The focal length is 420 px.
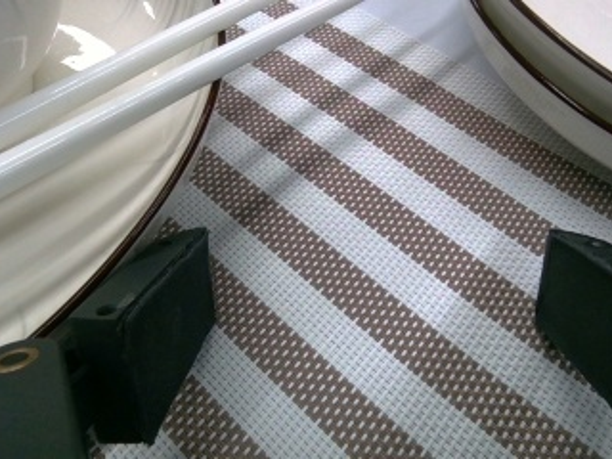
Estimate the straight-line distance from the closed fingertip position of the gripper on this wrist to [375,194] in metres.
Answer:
0.018

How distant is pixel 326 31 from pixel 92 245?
10.7 centimetres

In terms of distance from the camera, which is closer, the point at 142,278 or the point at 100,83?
the point at 142,278

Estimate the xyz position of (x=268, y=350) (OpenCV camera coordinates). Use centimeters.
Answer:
(-0.8, 2.8, 9.7)

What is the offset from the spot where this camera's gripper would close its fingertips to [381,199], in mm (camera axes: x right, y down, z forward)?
(3, -16, 2)

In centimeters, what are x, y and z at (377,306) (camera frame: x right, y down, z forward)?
(1.8, 1.9, 10.0)

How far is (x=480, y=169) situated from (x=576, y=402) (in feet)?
0.211

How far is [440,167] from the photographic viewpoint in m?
0.119

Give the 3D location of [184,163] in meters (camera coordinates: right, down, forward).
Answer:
(-0.024, -0.013, 0.084)

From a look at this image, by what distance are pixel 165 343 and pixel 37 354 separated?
19 mm

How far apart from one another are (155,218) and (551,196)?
10.2cm

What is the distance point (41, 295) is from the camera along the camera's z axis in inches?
3.83

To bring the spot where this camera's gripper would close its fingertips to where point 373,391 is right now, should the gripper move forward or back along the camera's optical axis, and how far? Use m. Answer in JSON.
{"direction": "back", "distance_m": 0.021}

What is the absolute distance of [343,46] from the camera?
146 mm

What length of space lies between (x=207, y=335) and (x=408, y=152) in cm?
7.6

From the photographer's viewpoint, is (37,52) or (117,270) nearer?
(117,270)

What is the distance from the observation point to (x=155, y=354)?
67 millimetres

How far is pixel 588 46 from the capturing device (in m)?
0.128

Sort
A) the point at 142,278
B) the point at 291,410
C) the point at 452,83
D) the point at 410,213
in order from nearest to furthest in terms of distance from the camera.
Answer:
the point at 142,278 → the point at 291,410 → the point at 410,213 → the point at 452,83

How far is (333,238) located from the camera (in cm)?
11.0

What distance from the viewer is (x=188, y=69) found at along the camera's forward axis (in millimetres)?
89

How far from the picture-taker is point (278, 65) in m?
0.143

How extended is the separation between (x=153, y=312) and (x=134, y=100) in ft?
0.145

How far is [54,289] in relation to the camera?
9.7 cm

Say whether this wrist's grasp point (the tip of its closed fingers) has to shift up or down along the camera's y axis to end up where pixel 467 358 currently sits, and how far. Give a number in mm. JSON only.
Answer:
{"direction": "down", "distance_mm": 22}

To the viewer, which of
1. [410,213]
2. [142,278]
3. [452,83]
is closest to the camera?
[142,278]

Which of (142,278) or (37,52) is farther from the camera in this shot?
(37,52)
